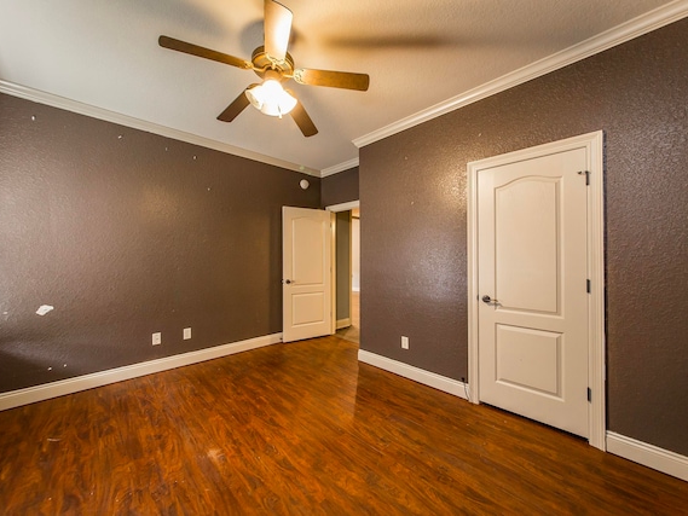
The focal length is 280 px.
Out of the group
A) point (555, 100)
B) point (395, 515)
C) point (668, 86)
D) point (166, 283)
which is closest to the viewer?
point (395, 515)

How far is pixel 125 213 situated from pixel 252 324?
198cm

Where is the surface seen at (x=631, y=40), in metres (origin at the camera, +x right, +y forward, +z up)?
(1.80, 1.80, 1.36)

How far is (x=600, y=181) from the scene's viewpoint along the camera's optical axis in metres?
1.87

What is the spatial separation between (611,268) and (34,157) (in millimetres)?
4567

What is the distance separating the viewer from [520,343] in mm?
2235

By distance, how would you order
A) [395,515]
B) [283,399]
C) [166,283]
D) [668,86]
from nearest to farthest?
[395,515], [668,86], [283,399], [166,283]

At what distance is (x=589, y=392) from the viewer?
6.32ft

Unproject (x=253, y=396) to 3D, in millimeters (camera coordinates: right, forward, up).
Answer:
(-828, 2547, -1262)

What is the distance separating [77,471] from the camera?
164 centimetres

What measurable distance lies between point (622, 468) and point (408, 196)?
8.19 ft

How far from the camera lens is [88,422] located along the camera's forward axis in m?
2.13

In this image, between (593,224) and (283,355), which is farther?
(283,355)

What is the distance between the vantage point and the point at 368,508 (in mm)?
1430

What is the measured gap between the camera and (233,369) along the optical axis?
3.17m

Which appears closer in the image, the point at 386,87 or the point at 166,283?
the point at 386,87

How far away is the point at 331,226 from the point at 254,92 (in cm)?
290

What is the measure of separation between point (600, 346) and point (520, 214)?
1028 millimetres

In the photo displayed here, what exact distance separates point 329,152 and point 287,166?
0.76m

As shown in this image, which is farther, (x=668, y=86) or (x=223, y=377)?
(x=223, y=377)

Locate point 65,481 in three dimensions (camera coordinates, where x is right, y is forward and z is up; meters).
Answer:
(-1.58, 1.57, -1.27)

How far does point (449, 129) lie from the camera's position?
105 inches

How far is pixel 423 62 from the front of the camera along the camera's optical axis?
209 cm
